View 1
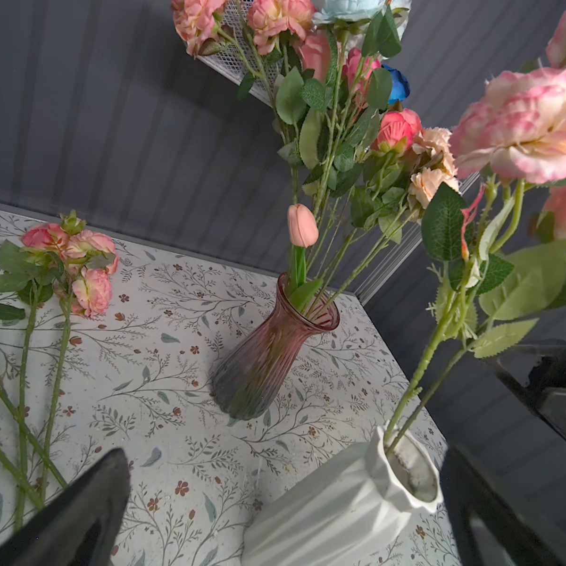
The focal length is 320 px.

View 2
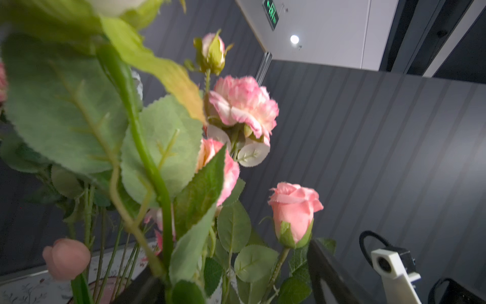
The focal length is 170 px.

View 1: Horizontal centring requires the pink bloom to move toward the left.
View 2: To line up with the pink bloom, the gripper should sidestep left.
